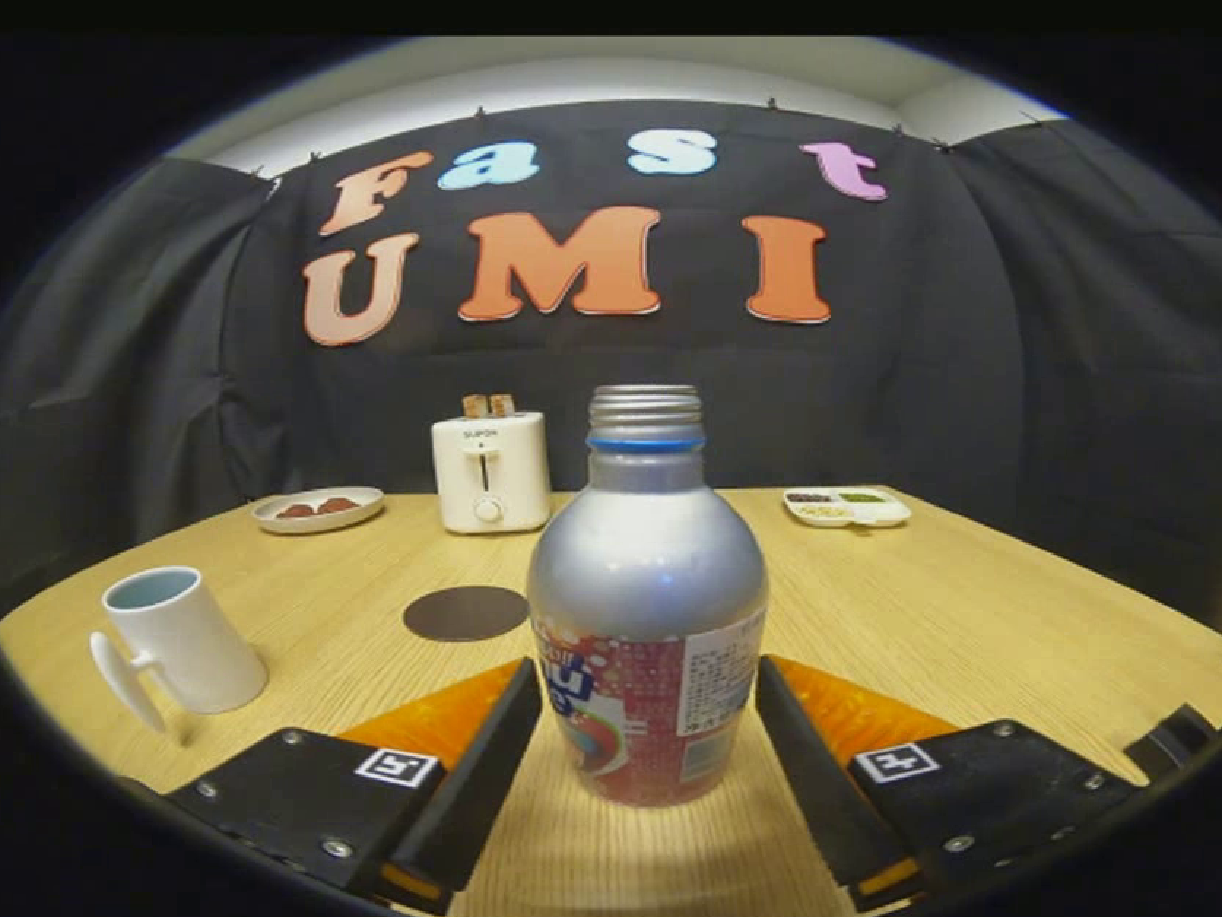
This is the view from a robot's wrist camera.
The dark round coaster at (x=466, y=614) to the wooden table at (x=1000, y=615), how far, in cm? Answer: 43.8 cm
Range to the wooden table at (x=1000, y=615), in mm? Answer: 281 mm
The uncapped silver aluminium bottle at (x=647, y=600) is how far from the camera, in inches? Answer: 4.2 in
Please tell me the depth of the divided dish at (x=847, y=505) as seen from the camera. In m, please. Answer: 0.594 m
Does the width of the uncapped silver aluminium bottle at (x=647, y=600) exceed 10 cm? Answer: no
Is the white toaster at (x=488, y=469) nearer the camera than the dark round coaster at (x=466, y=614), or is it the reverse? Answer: the dark round coaster
